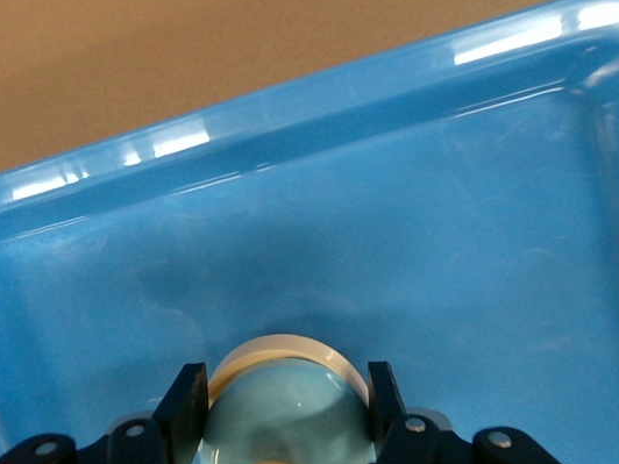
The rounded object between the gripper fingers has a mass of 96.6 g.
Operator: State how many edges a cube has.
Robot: A cube has 12 edges.
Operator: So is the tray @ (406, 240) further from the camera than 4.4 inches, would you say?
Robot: Yes
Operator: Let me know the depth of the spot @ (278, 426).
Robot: 5.1 inches or so.
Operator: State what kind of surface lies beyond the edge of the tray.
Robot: It is a plain brown or tan surface.
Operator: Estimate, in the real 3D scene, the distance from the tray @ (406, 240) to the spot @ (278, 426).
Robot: approx 3.3 inches
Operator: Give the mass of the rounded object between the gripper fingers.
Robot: 96.6 g
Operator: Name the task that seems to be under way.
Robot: Grasping or placing a rounded object
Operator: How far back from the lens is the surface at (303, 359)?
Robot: Approximately 5.6 inches.
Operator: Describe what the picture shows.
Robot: Two black gripper fingers sit on either side of a rounded teal object with a beige rim, above a shiny blue tray on a brown surface.
